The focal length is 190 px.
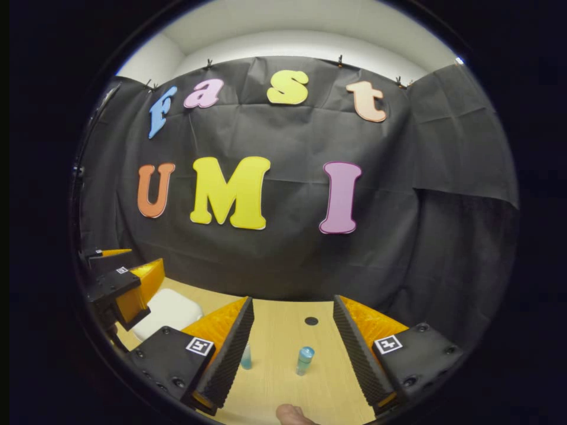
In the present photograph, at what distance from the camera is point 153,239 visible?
31.78 inches

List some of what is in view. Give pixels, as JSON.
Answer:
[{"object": "small blue-capped bottle", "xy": [305, 360]}]

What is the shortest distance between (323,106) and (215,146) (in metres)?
0.534

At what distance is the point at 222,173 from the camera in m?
0.734

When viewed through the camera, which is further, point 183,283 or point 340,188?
point 183,283

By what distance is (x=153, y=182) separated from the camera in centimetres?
79.4

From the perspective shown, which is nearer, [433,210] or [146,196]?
[433,210]

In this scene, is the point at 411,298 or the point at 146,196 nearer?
the point at 411,298

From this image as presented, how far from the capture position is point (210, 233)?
0.749m

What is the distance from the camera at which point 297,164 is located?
71.5 centimetres

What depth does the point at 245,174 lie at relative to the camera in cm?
72.6

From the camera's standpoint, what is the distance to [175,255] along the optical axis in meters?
0.799

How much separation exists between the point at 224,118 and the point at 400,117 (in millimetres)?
886

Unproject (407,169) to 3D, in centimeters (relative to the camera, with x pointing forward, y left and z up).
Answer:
(73.5, -60.3, 24.4)

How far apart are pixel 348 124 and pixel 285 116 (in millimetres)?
284

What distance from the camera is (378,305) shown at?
759 millimetres

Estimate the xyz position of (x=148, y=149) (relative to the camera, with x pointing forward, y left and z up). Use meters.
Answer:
(0.790, 0.786, 0.411)

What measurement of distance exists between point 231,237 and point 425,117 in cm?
121.2
